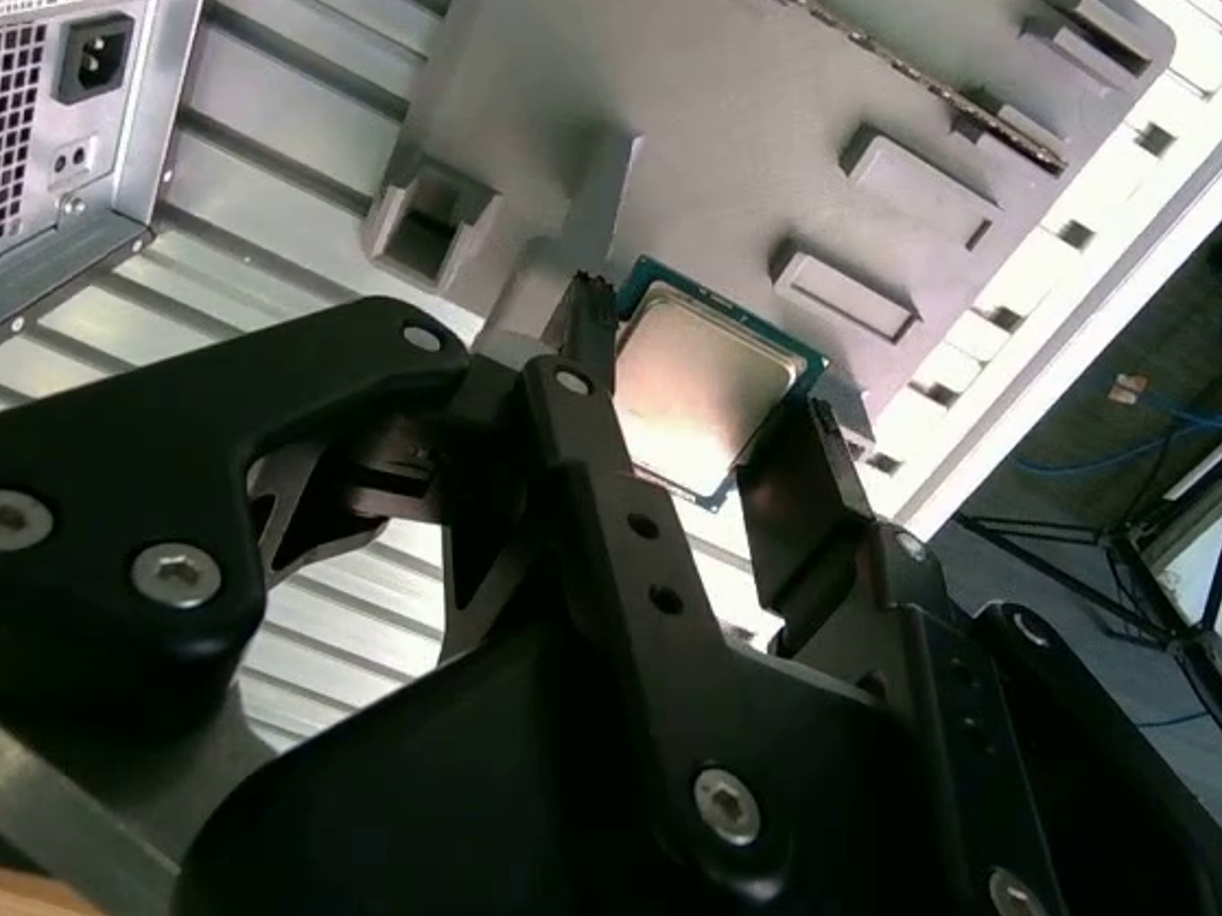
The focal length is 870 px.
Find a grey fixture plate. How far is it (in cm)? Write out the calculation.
Pixel: (584, 27)
Edges: (439, 42), (1062, 191)
Size in pixels = √((1062 − 439)² + (191 − 42)²) = 641 px
True size ≈ 22.5 cm
Depth = focal length × true size / size in pixels = 870 × 22.5 / 641 = 30.5 cm
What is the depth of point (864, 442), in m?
0.32
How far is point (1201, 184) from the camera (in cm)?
31.3
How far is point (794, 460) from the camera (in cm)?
14.5
